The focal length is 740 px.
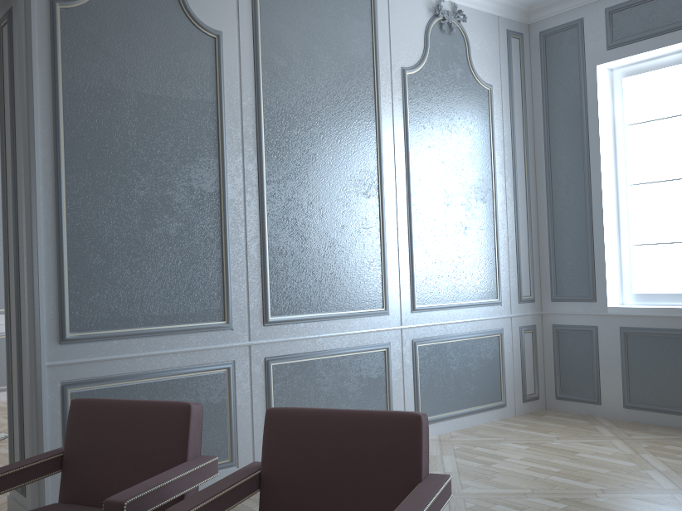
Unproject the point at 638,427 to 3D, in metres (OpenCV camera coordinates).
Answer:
(1.77, 1.03, 4.42)

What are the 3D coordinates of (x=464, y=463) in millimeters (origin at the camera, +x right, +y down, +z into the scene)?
(624, 1054, 3744)

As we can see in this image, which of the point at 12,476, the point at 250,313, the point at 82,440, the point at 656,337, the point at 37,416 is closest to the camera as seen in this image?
the point at 12,476

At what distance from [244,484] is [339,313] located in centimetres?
208

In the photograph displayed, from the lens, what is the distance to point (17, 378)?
3048mm

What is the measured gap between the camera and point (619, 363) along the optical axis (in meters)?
4.65

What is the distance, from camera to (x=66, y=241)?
304 centimetres

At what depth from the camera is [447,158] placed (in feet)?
14.9

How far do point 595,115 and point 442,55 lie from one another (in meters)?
1.08

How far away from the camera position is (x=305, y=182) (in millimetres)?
3849

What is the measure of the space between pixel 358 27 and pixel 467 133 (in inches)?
40.2

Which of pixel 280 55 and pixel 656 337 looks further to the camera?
pixel 656 337

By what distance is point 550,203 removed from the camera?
5014 mm

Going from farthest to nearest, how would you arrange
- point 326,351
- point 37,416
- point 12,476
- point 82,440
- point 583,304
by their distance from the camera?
point 583,304, point 326,351, point 37,416, point 82,440, point 12,476

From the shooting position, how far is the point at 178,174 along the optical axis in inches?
133

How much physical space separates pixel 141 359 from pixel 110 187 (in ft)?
2.52

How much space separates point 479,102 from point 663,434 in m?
2.28

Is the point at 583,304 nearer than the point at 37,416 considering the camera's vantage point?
No

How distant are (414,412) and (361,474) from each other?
0.21 metres

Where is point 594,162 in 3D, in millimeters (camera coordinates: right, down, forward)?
(1629, -600, 4763)

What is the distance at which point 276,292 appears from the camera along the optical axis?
3.71 meters

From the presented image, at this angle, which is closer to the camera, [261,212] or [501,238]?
[261,212]

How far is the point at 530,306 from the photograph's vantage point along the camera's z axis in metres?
5.01
